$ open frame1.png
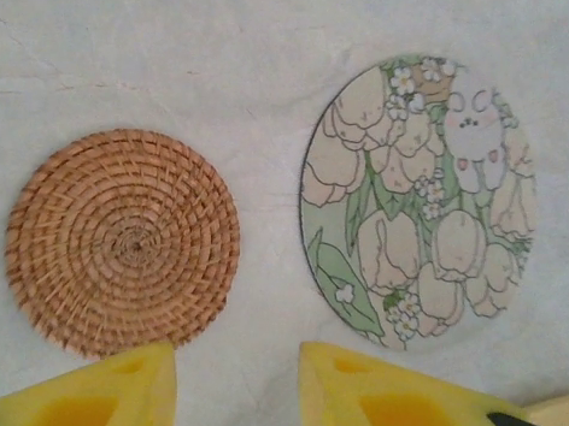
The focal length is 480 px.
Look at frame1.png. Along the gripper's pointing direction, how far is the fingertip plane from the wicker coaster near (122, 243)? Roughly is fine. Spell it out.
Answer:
one hundred sixteen millimetres
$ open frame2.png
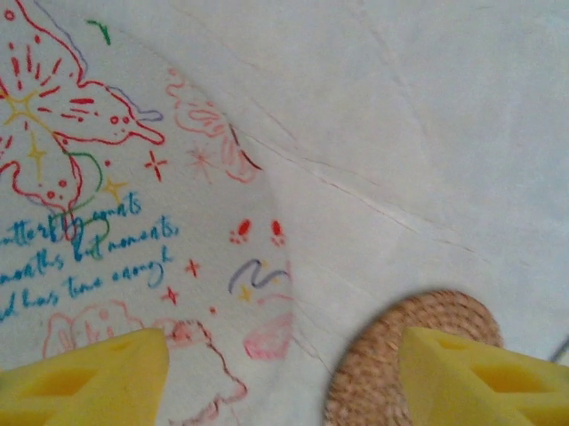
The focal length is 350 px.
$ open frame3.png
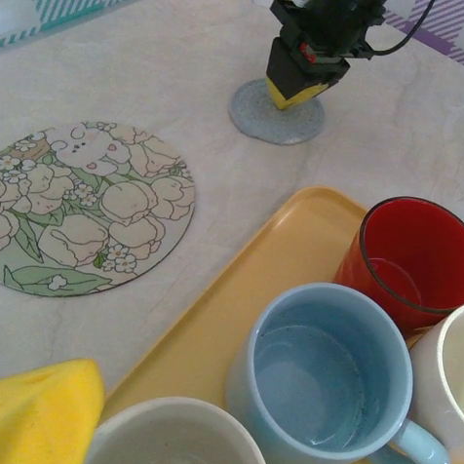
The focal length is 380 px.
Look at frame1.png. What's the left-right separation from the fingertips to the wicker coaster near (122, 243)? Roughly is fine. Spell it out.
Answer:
left fifty-one millimetres
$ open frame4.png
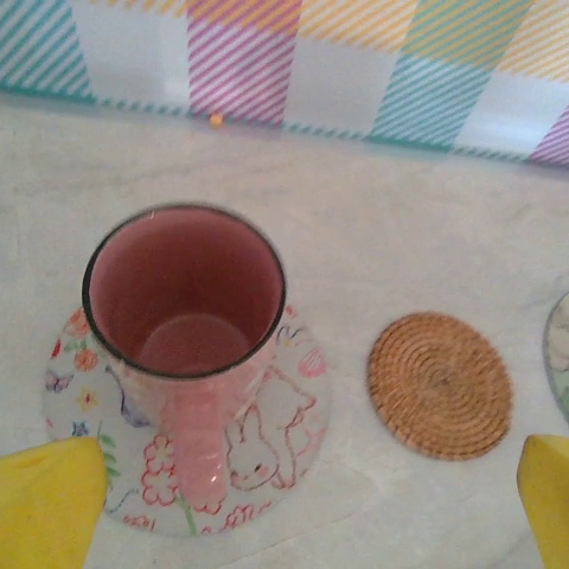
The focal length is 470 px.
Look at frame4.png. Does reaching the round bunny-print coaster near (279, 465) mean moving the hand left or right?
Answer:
left
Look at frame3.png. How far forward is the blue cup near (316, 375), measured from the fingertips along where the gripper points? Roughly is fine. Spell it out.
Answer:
one hundred thirty-three millimetres
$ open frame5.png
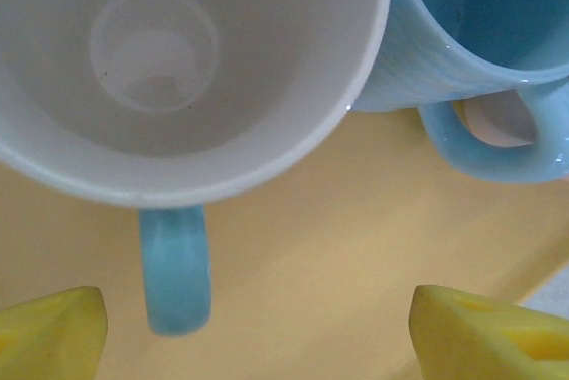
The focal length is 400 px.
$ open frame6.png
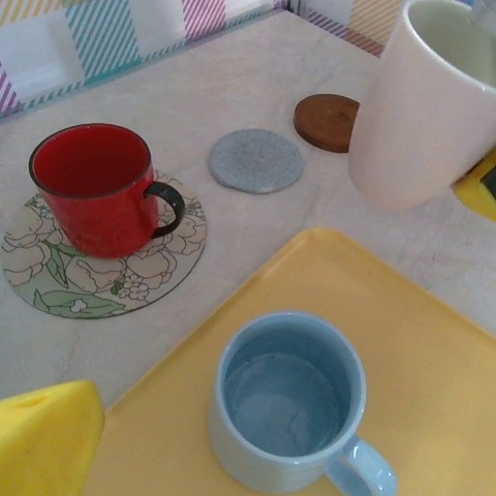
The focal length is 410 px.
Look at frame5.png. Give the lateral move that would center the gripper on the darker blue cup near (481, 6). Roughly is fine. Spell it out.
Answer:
right ninety-eight millimetres
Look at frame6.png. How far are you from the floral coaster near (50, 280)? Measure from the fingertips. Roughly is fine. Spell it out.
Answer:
three hundred thirty-three millimetres
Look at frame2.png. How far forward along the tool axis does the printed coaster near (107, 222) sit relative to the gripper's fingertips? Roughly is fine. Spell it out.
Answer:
thirty-two millimetres
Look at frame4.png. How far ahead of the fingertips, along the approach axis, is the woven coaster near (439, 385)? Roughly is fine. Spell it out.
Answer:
one hundred ninety-five millimetres
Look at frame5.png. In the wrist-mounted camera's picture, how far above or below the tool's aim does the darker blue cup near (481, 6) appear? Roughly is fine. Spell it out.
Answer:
up fifty-seven millimetres
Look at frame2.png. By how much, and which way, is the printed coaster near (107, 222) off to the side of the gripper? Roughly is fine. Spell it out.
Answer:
left fifty-six millimetres
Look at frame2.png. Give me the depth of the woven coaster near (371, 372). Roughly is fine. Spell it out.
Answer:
one hundred fifty-eight millimetres
